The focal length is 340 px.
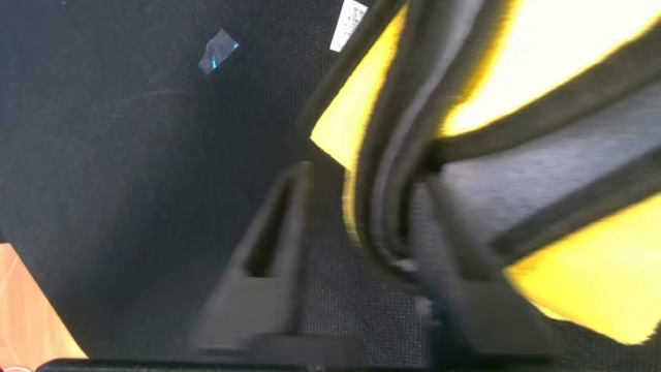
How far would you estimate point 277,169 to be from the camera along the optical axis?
17.4 cm

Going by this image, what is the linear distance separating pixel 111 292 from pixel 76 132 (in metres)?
0.113

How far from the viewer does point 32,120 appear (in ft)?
0.819

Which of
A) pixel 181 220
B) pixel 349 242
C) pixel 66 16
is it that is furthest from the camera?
pixel 66 16

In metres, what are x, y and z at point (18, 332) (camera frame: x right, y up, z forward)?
(-0.243, -0.112, 0.261)

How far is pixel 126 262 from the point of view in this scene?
0.215 m

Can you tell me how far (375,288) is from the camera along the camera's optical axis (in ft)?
0.511

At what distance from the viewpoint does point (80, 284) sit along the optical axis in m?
0.231

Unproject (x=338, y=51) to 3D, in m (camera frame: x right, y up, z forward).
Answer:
(0.005, 0.068, 0.163)

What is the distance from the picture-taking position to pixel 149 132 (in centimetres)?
20.8

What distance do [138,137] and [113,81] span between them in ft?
0.150

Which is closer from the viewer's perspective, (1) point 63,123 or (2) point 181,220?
(2) point 181,220

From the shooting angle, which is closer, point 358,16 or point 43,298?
point 358,16

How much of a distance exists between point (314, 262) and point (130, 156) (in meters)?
0.141

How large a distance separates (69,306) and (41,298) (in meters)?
0.034

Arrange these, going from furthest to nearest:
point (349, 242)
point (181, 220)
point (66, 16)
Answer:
point (66, 16) → point (181, 220) → point (349, 242)

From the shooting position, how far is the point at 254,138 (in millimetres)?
179

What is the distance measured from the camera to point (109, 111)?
221 mm

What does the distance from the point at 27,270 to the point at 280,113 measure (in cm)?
24.2

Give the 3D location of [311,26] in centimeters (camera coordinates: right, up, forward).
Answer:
(-0.8, 8.2, 16.9)

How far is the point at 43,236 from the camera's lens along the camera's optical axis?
245 millimetres

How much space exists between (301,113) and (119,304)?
0.570ft

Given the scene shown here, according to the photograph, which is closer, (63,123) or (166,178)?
(166,178)
